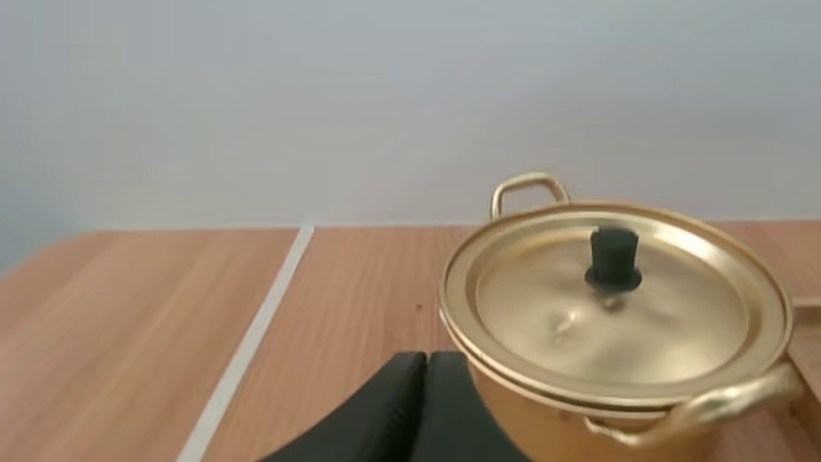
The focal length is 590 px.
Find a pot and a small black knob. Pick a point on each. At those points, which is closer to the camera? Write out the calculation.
Pot: pixel (596, 441), depth ~ 24.6 cm
Small black knob: pixel (611, 257), depth ~ 27.5 cm
Comparison: 24.6 < 27.5
Closer: pot
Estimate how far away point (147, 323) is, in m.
0.39
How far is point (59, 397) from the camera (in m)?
0.33
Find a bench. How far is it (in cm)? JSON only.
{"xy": [106, 325], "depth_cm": 38.8}
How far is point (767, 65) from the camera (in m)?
0.44
